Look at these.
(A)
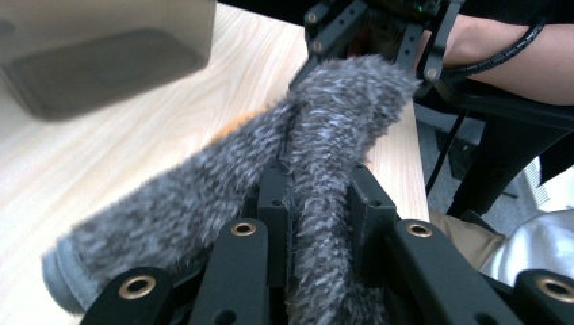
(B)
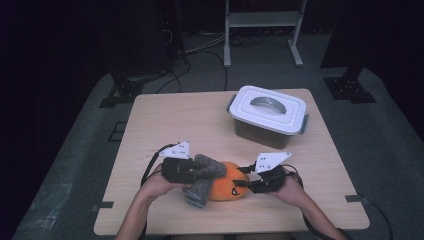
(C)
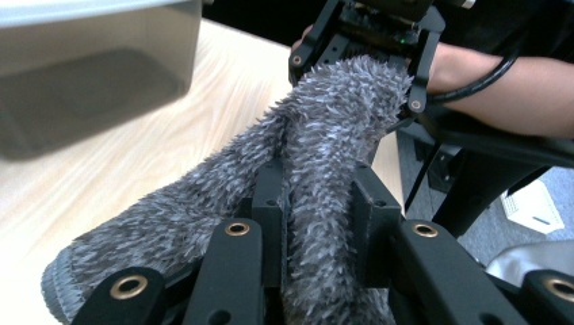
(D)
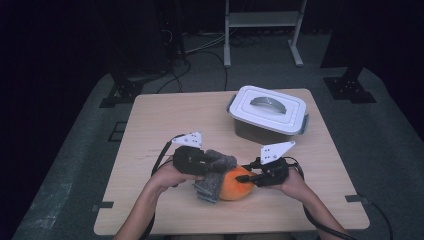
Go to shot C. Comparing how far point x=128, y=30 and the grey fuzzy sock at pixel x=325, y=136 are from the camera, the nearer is the grey fuzzy sock at pixel x=325, y=136.
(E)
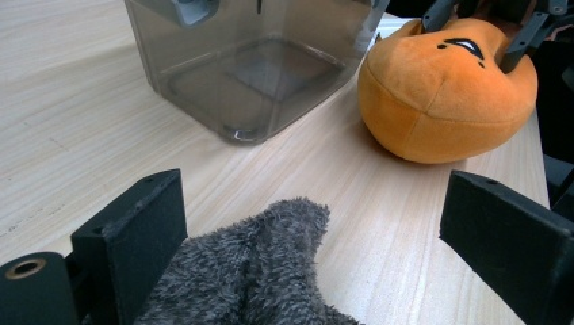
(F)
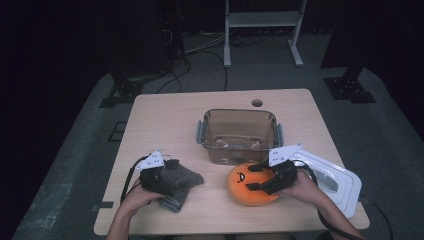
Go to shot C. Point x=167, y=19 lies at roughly 0.256 metres from the camera.
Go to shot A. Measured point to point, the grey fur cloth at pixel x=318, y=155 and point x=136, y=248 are 0.056 metres apart.
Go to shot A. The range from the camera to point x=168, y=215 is 0.082 metres.
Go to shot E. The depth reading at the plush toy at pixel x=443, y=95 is 0.184 metres.
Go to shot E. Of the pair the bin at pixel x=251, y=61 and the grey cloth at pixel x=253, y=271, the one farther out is the bin.
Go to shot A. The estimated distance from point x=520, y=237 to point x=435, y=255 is 0.387 metres.
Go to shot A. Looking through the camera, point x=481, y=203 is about 0.505 metres away.
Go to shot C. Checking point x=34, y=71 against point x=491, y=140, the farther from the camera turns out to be point x=491, y=140.
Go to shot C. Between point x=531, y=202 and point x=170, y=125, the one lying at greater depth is point x=531, y=202.
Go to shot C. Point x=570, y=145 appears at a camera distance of 0.395 metres.
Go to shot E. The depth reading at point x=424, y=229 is 0.201 metres.
